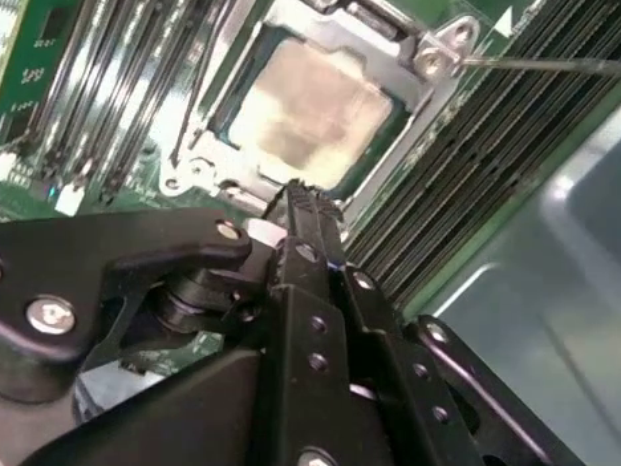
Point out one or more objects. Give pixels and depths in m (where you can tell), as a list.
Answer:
- thin locking lever (585,63)
- cpu cover (431,53): 0.168 m

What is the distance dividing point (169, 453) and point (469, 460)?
44mm

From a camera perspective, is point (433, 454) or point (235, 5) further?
point (235, 5)

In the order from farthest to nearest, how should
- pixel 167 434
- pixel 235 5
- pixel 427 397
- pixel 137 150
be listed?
pixel 137 150 → pixel 235 5 → pixel 427 397 → pixel 167 434

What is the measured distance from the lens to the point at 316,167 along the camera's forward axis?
0.183m

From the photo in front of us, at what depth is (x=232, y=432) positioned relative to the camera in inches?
2.73

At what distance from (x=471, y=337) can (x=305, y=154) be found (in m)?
0.094

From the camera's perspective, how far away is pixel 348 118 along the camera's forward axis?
0.571 ft

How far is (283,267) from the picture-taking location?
0.111 meters

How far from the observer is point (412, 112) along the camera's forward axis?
0.587ft

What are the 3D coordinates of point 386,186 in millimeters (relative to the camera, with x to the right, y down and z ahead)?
(28, -17, 197)

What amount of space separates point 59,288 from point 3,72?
0.088m

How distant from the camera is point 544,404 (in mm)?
165

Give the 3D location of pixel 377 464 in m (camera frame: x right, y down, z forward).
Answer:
(0.010, 0.034, 0.078)

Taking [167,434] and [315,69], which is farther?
[315,69]

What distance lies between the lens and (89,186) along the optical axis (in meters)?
0.176

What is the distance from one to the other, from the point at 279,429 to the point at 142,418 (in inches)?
0.68

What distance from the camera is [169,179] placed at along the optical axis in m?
0.187
